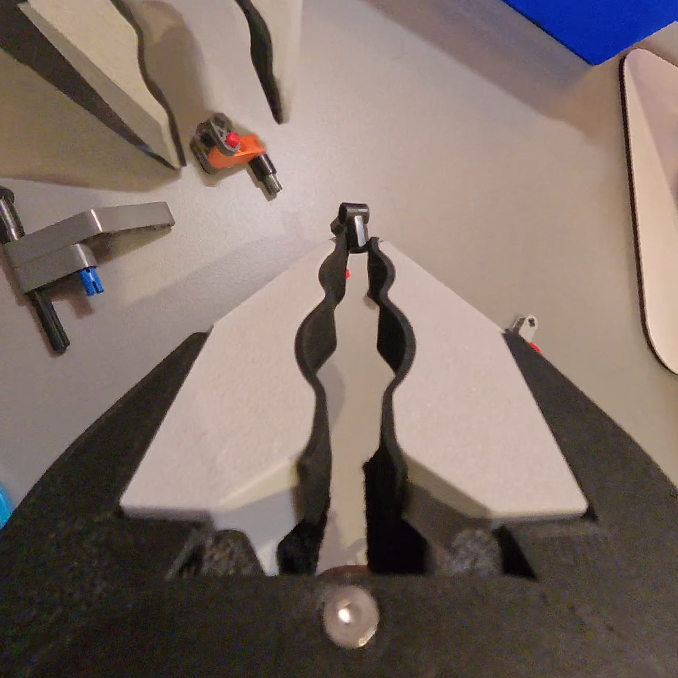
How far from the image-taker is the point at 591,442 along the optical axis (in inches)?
2.91

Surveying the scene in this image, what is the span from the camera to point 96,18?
4.68 inches

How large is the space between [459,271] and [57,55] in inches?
7.15

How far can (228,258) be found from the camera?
179mm

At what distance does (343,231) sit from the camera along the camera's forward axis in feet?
0.479

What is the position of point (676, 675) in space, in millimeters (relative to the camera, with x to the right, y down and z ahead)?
(32, 31, 48)

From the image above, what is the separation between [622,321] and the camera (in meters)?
0.264

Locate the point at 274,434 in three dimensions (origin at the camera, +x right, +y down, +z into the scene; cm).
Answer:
(-1.0, 1.4, 7.6)

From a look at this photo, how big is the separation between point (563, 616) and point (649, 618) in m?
0.012

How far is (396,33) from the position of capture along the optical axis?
223 millimetres

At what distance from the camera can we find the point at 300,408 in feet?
0.262

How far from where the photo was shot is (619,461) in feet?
0.234

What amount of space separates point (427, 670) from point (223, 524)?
3.0 centimetres

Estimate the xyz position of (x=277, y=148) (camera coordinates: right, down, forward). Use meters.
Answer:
(-0.025, -0.082, 0.192)

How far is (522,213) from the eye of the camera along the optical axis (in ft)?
0.800

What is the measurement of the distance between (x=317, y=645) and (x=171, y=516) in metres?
0.027
